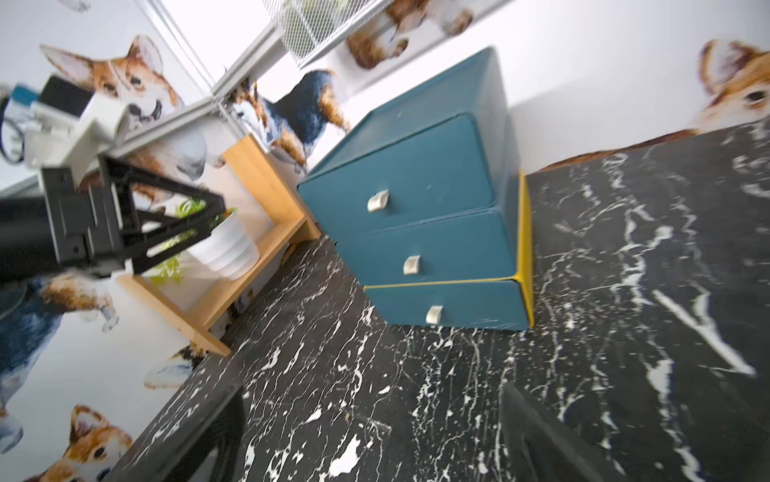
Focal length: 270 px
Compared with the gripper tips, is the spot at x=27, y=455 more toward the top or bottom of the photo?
bottom
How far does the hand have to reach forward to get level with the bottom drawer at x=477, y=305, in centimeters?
about 16.9 centimeters
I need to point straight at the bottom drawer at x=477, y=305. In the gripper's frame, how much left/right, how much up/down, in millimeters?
right 109 millimeters, down 95 millimeters
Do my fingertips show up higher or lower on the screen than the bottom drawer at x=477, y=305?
lower
